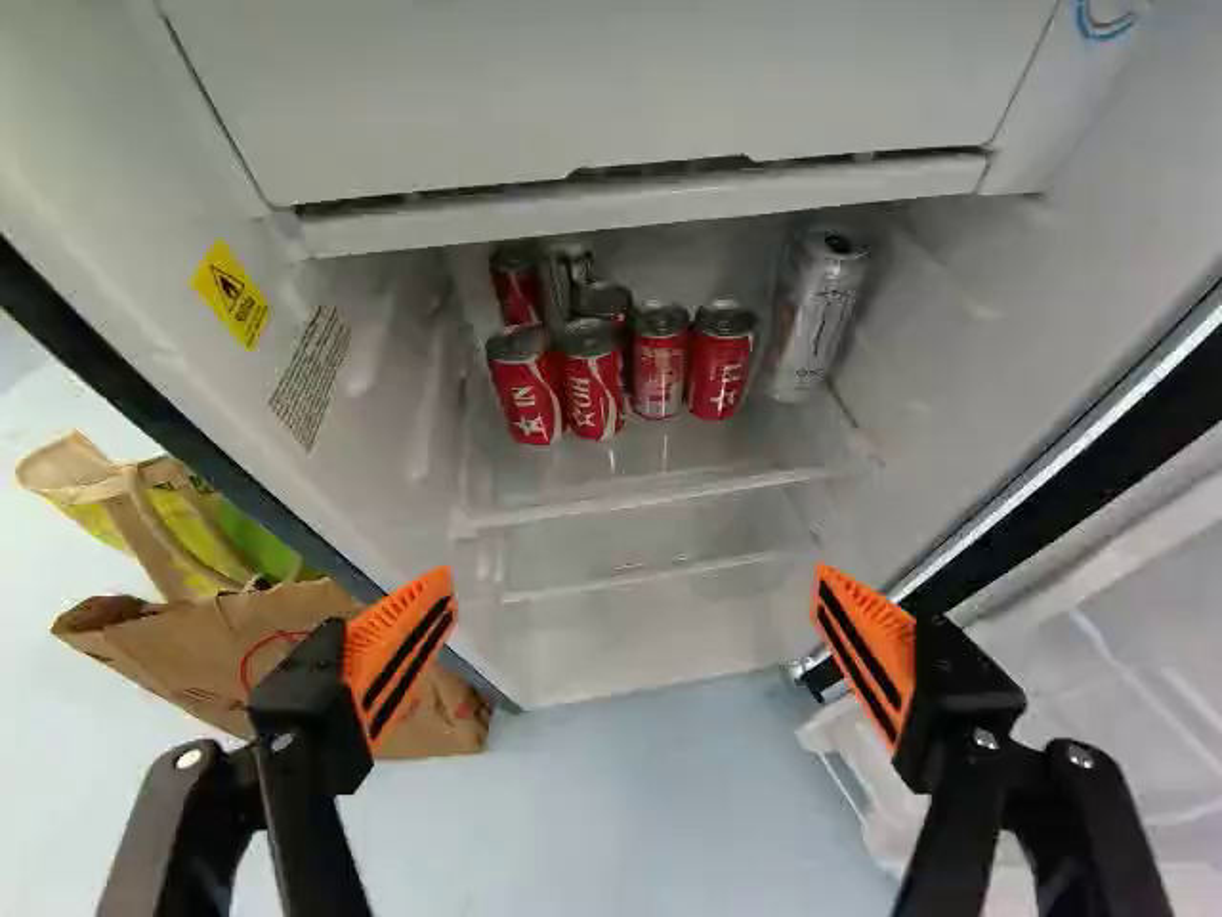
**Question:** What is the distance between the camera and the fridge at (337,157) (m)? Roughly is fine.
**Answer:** 0.17

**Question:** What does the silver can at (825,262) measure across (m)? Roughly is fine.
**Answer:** 0.07

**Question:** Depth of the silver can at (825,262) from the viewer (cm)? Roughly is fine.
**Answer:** 36

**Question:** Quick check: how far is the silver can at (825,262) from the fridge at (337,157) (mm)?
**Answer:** 329

